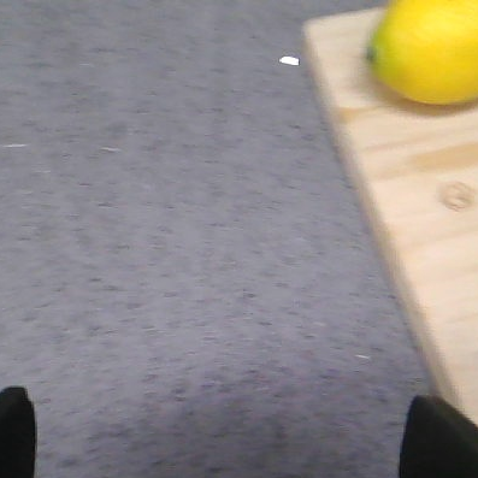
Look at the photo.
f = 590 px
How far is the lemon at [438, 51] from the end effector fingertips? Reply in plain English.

The separation between the fingertips and the lemon at [438, 51] measures 22.2 cm.

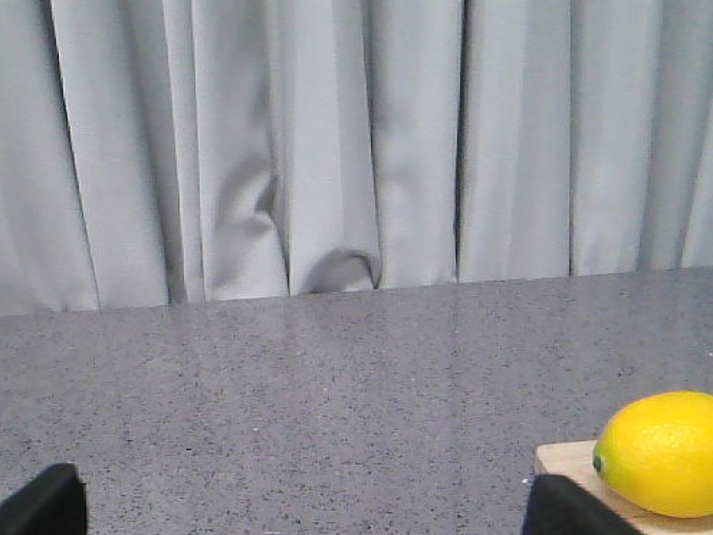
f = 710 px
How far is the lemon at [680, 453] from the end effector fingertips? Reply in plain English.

The separation between the fingertips and the lemon at [680, 453] measures 30.4 cm.

